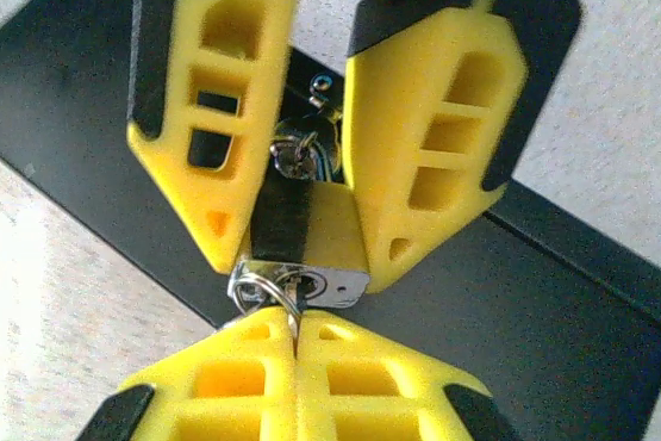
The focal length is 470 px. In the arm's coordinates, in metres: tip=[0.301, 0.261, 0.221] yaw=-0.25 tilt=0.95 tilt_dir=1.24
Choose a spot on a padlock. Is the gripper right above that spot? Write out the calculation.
Padlock: pixel (312, 228)
Spot straight below the gripper: (259, 382)
Gap right in the picture: about 0.004 m
Gap up in the picture: about 0.023 m
Picture right, in the arm's axes = (cos(yaw), sin(yaw)) = (cos(-0.25), sin(-0.25)) = (0.969, -0.247)
Picture up, in the arm's axes = (-sin(yaw), cos(yaw)) = (0.247, 0.969)
Move = gap right * picture right + gap up * picture up = 0.004 * (0.969, -0.247) + 0.023 * (0.247, 0.969) = (0.010, 0.021) m
Goal = tip + move = (0.301, 0.261) + (0.010, 0.021) = (0.311, 0.282) m
Distance to move = sqrt(0.010^2 + 0.021^2) = 0.023 m
Lined up (within 0.02 m)? 0.023 >= 0.02, so no
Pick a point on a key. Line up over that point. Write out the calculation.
Key: pixel (292, 302)
Spot straight below the gripper: (259, 382)
Gap right in the picture: about -0.001 m
Gap up in the picture: about 0.007 m
Picture right, in the arm's axes = (cos(yaw), sin(yaw)) = (cos(-0.25), sin(-0.25)) = (0.969, -0.247)
Picture up, in the arm's axes = (-sin(yaw), cos(yaw)) = (0.247, 0.969)
Move = gap right * picture right + gap up * picture up = -0.001 * (0.969, -0.247) + 0.007 * (0.247, 0.969) = (0.001, 0.007) m
Goal = tip + move = (0.301, 0.261) + (0.001, 0.007) = (0.302, 0.268) m
Distance to move = sqrt(0.001^2 + 0.007^2) = 0.007 m
Already lined up (within 0.02 m)? 0.007 < 0.02, so yes
